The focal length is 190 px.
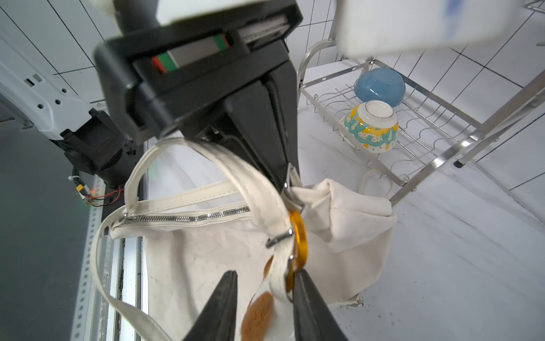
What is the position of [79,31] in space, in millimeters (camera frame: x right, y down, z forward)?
(-433, -303, 445)

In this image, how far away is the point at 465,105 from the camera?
44.6 centimetres

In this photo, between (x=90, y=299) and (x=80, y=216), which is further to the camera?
(x=80, y=216)

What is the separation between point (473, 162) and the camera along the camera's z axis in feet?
1.42

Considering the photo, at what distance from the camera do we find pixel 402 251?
1.081 feet

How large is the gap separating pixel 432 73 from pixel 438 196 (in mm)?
309

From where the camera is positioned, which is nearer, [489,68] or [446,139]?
[489,68]

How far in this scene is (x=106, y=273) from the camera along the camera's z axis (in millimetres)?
318

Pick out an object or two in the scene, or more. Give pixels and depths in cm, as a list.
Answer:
- strap (259,189): 9.2 cm

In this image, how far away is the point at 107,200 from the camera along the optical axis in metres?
0.38

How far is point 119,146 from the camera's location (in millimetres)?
342

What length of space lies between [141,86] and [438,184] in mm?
528

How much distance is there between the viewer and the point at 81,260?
1.081 feet

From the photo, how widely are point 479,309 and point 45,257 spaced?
0.71m

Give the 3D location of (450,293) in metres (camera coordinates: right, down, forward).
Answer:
(0.289, 0.178, 0.295)

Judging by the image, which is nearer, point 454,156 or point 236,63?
point 236,63

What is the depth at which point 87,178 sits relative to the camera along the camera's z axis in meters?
0.42

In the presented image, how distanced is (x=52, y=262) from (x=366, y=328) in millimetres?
521
